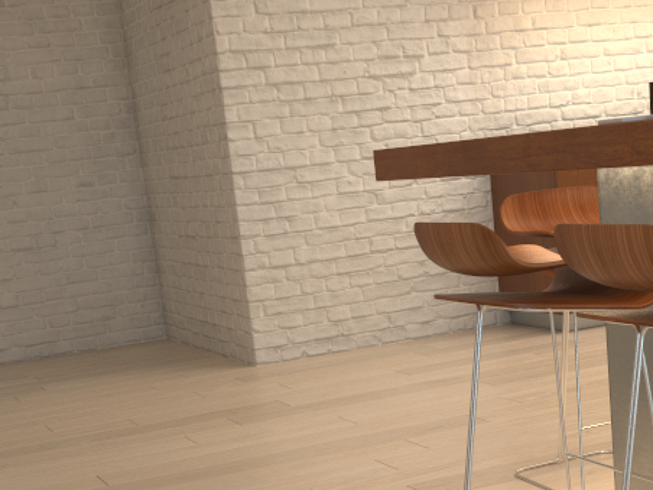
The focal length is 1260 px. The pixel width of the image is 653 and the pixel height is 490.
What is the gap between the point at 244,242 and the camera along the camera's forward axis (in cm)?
590

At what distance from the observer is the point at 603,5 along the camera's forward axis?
21.7 ft

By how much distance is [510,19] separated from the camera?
6408mm

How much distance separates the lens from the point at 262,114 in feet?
19.4

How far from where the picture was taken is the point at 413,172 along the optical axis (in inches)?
114

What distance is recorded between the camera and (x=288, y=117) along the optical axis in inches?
235

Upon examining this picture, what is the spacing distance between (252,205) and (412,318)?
3.23 ft

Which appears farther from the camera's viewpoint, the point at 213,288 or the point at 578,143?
the point at 213,288

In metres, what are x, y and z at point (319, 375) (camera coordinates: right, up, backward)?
(-0.03, -0.57, -5.50)

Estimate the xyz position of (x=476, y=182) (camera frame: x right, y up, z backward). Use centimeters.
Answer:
(74, 30, -636)

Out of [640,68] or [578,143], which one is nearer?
[578,143]

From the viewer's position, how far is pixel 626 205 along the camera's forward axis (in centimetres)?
284

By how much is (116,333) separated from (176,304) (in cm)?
45

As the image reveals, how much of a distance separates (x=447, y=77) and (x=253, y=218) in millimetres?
1193

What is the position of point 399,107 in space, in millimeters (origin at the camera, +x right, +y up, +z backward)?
(348, 634, -6188)

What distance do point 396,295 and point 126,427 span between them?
6.06 ft

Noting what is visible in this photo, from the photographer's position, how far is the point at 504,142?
2516mm

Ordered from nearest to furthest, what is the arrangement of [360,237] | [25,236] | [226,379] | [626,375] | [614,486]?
[626,375] < [614,486] < [226,379] < [360,237] < [25,236]

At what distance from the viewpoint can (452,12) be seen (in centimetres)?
628

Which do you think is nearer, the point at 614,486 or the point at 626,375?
the point at 626,375

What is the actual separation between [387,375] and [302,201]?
1.08 m

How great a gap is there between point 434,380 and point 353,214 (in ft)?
4.22

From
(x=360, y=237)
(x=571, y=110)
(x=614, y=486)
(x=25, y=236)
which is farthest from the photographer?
(x=25, y=236)
